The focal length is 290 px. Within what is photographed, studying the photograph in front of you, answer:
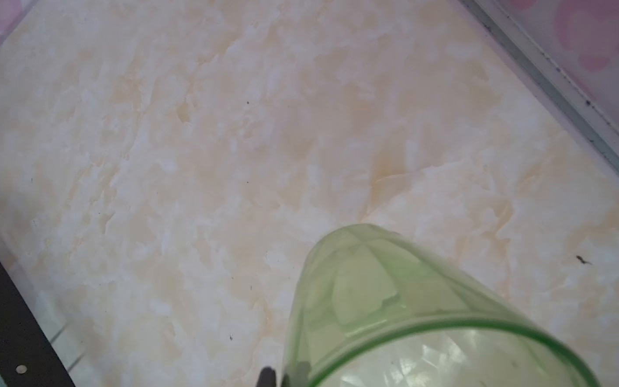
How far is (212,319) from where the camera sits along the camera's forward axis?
267mm

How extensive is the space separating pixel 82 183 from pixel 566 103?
0.49 m

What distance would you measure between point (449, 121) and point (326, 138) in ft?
0.33

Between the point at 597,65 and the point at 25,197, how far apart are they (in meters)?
0.58

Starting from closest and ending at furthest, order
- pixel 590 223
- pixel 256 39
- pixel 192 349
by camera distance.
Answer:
pixel 590 223 → pixel 192 349 → pixel 256 39

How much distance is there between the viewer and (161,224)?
287 millimetres

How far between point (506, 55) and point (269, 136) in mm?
203

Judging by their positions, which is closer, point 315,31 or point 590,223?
point 590,223

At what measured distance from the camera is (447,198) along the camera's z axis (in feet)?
0.82

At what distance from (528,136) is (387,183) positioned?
10.8cm

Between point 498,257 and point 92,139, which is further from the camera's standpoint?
point 92,139

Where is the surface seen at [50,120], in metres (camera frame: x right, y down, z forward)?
(-0.306, -0.081, 0.324)

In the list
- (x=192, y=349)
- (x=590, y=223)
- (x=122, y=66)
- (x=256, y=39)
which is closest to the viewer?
(x=590, y=223)

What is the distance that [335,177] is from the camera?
0.874 feet

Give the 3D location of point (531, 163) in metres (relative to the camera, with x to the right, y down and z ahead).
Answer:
(0.168, -0.021, 0.245)

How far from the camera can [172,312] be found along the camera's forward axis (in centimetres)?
27.4

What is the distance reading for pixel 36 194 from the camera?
1.036ft

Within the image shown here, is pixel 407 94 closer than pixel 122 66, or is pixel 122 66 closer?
pixel 407 94

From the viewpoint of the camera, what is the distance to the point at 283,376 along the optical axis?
9.0 centimetres

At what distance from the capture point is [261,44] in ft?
0.96

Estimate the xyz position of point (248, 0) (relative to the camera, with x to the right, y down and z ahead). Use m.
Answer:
(-0.062, -0.177, 0.300)

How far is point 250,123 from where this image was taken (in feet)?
0.94

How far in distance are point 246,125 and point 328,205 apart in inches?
4.25
